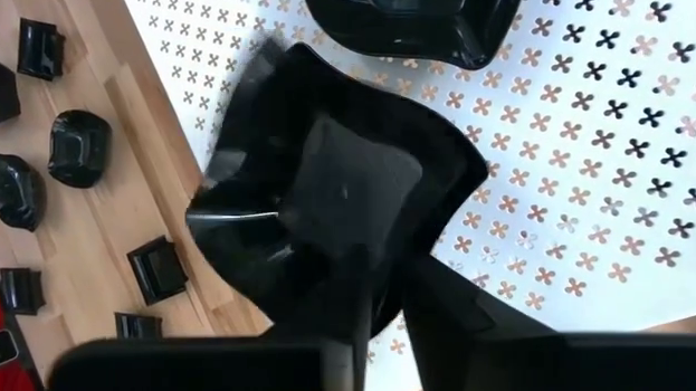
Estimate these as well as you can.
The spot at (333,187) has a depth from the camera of 12 cm.
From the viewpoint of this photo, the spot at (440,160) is 11 cm away.
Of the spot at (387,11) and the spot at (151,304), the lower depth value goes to the spot at (387,11).
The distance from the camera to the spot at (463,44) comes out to 12 cm.
